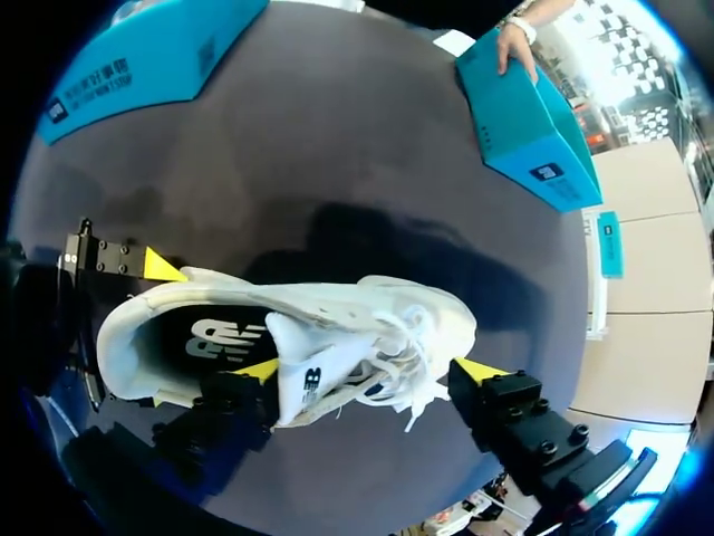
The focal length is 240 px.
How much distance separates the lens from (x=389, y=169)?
240 mm

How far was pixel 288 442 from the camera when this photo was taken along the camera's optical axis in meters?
0.178

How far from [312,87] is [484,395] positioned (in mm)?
315

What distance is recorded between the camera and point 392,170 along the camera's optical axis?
0.791 feet

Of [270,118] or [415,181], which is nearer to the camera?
[270,118]

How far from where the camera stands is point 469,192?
0.960 ft

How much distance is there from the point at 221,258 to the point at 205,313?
2.37 inches

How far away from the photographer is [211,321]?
0.128 m

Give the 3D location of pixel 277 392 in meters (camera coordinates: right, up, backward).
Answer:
(-0.041, -0.050, -0.086)

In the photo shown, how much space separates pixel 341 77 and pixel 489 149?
0.796 ft

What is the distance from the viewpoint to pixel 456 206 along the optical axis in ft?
0.917

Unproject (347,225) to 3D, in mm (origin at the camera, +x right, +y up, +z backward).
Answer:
(-24, 47, -217)

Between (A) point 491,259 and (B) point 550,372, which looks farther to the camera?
(B) point 550,372

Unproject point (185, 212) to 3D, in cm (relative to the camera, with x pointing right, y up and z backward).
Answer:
(-16.4, 5.4, -15.3)

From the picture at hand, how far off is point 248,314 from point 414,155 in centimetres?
24.6

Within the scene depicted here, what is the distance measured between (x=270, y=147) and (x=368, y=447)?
331 millimetres

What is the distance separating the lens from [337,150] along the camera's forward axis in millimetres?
215

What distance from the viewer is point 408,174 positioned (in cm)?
25.0

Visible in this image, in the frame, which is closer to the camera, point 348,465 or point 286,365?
point 286,365

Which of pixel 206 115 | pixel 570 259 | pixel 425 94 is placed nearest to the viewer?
pixel 206 115

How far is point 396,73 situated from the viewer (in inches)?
10.11

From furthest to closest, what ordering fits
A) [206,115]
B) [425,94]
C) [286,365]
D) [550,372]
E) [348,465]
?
[550,372] → [425,94] → [348,465] → [206,115] → [286,365]

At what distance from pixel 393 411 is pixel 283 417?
17.7 centimetres
